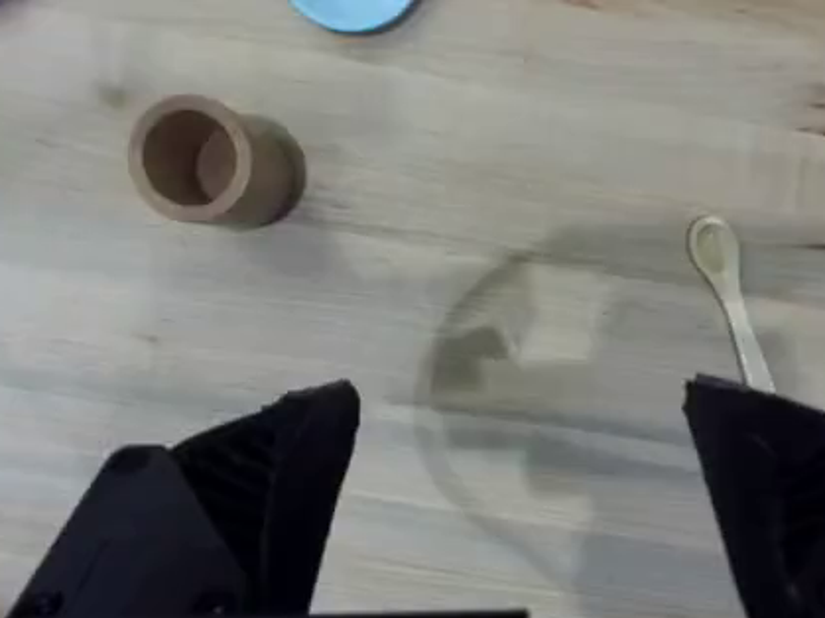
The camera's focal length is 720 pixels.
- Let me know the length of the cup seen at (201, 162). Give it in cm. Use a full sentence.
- Measured along its longest side, the cup seen at (201, 162) is about 8.5 centimetres.
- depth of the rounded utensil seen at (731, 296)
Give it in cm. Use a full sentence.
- Measured from the camera, the rounded utensil seen at (731, 296) is 39.4 centimetres away.
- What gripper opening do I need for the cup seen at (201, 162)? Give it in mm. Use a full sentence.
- From the image, the width of the cup seen at (201, 162) is estimated at 54 millimetres.
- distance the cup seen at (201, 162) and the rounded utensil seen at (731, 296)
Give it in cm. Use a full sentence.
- Between the cup seen at (201, 162) and the rounded utensil seen at (731, 296), the distance is 29.8 centimetres.
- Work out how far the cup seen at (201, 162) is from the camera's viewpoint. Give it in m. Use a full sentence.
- The depth of the cup seen at (201, 162) is 0.392 metres.
